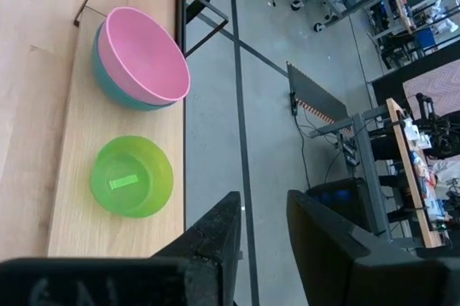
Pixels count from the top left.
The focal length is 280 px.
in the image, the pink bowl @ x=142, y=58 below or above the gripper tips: above
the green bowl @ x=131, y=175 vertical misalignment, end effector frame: 126 mm down
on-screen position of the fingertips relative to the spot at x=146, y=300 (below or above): above
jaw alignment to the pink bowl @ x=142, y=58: 167 mm left / 44 mm up
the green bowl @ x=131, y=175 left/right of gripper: left
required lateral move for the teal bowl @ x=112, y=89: left
